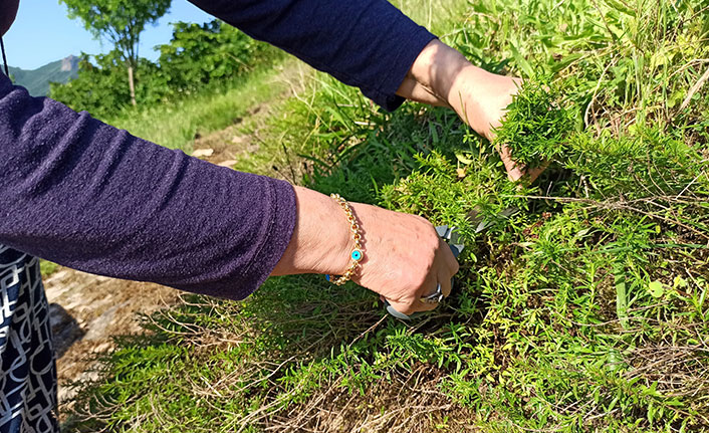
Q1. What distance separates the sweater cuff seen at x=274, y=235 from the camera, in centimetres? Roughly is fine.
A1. 59

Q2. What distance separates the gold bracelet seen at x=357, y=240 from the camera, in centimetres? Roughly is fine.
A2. 62

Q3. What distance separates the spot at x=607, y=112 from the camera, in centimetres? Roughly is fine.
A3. 74

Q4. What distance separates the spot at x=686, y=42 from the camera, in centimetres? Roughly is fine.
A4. 70

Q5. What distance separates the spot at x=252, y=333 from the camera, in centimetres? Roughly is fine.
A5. 79

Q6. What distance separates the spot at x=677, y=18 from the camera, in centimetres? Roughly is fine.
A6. 72

